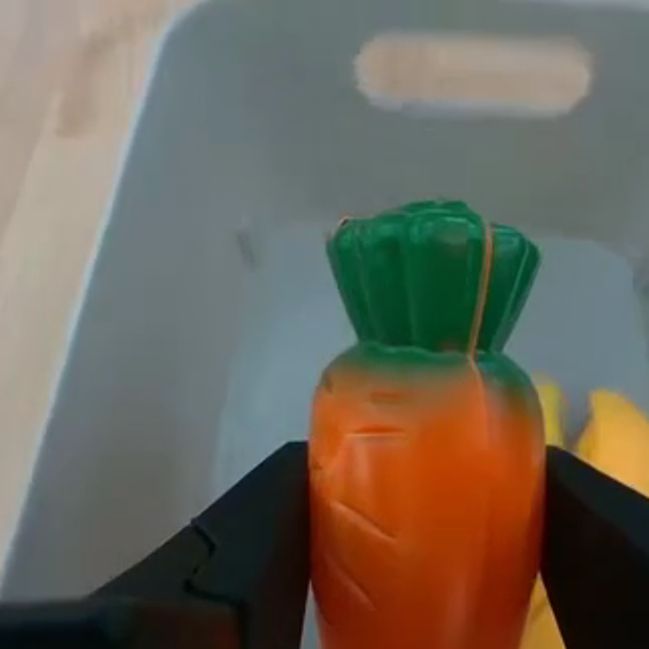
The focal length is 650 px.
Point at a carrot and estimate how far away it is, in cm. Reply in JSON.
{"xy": [424, 463], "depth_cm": 8.5}
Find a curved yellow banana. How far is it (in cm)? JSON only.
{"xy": [621, 445], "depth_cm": 15.6}
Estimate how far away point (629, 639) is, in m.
0.076
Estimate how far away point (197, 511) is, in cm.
17.9
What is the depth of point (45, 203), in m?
0.221
